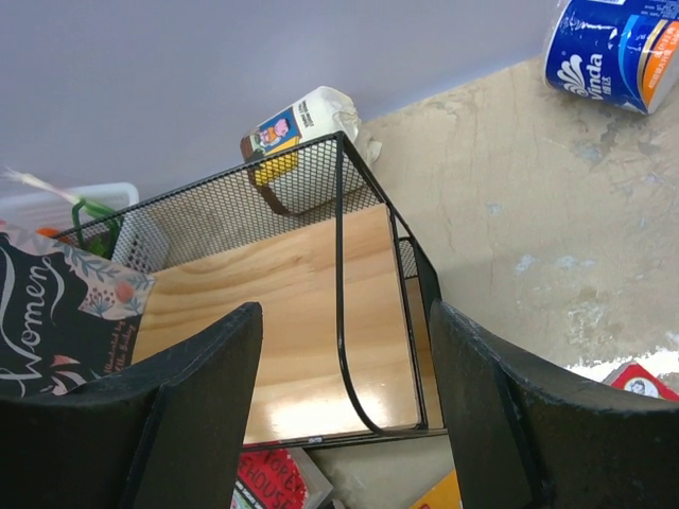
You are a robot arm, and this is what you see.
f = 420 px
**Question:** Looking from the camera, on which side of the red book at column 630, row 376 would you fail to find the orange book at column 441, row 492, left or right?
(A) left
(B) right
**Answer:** (B) right

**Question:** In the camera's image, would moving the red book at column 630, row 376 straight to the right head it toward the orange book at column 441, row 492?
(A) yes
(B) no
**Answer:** (B) no

